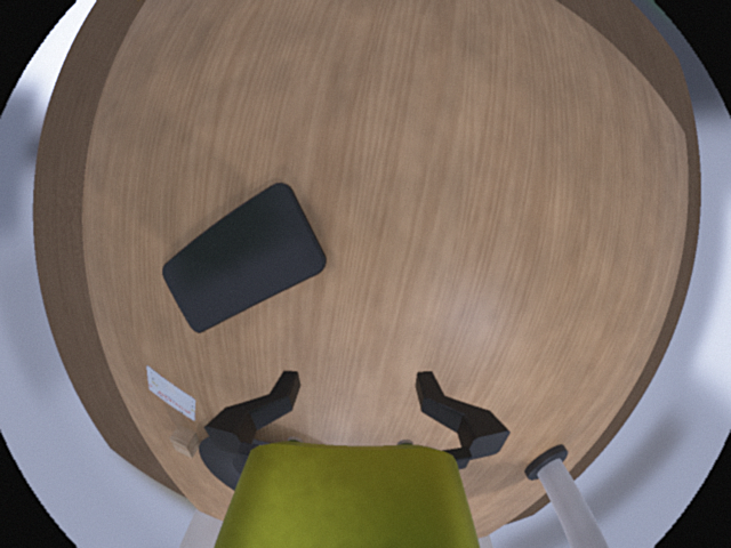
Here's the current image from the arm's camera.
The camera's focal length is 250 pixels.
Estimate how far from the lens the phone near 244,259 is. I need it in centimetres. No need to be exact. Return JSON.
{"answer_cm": 18}

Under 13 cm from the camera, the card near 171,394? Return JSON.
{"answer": false}

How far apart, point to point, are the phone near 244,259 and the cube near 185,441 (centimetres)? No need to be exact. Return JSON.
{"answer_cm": 30}

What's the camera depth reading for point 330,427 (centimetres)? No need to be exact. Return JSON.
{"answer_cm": 23}

